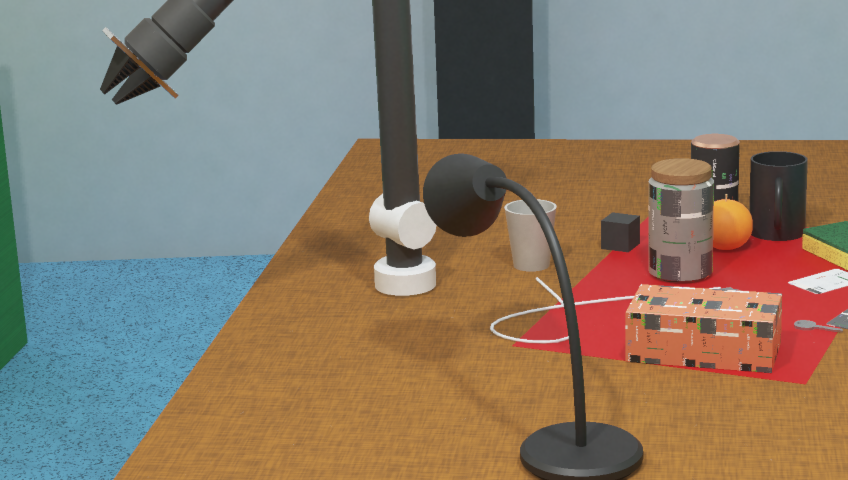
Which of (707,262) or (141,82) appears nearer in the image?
(141,82)

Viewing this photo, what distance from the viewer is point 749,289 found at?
2.211 metres

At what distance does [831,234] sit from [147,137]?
267.6 cm

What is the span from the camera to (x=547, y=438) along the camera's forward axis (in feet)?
5.811

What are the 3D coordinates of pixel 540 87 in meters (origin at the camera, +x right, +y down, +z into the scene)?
(0.306, -0.400, 4.609)

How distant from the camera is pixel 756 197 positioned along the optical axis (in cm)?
238.7

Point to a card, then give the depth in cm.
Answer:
[823, 281], 222.6 cm

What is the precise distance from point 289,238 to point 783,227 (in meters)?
0.684

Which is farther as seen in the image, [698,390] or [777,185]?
[777,185]

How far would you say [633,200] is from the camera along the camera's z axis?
8.497 feet

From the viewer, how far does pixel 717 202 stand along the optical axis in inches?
92.45

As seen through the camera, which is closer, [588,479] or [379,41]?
[588,479]

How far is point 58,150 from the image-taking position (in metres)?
4.666

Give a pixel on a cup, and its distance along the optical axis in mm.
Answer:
(528, 235), 2286 mm

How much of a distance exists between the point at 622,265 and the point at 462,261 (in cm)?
21.4

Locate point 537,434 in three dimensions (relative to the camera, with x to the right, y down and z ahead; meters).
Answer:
(0.115, 0.197, 1.781)

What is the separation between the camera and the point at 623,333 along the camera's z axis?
6.838 ft

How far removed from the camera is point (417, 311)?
2182 millimetres

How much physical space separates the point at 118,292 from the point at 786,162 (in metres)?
2.462
